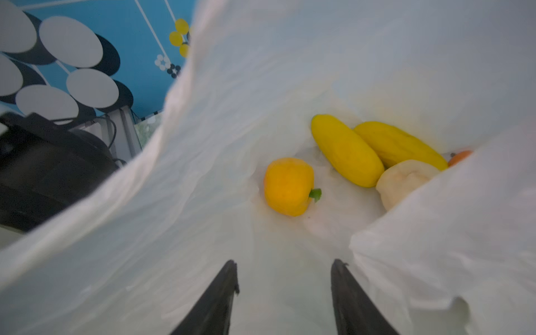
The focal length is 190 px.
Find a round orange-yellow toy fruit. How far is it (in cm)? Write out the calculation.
Position in the image: (289, 187)
Opposite edges: (282, 214), (293, 158)
Size in the image = √((293 - 282)² + (214 - 158)²) = 57 px
Actual size ≈ 6.6 cm
Distance = focal length × actual size / size in the image = 190 × 6.6 / 57 = 22.0 cm
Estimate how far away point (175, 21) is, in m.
0.40
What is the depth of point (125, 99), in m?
0.44
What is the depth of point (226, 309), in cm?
8.2
